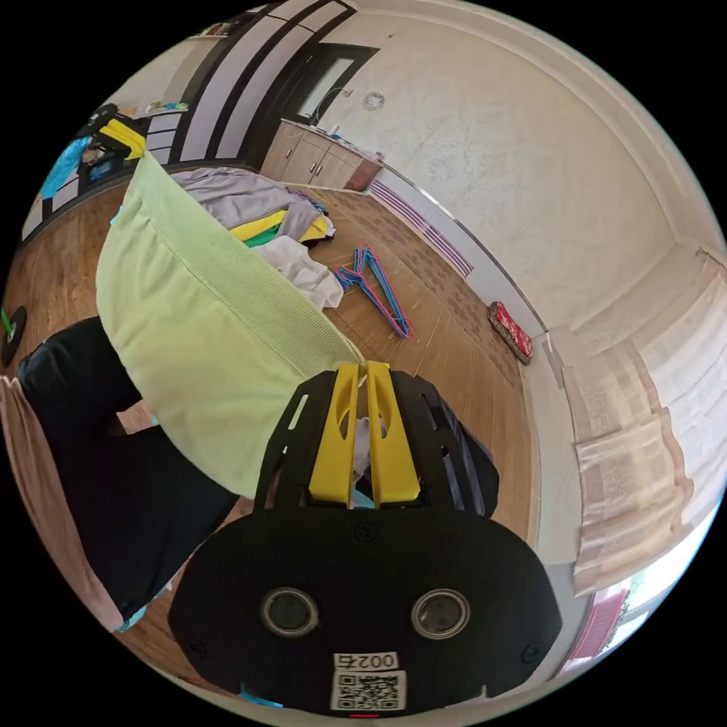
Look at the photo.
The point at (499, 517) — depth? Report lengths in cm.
68.1 cm
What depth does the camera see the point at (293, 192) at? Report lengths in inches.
34.7 in
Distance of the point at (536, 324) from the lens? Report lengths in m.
2.056 m
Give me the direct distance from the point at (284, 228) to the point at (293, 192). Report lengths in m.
0.512 m
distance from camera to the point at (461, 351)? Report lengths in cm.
115.5 cm
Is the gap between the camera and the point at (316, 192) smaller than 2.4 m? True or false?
true
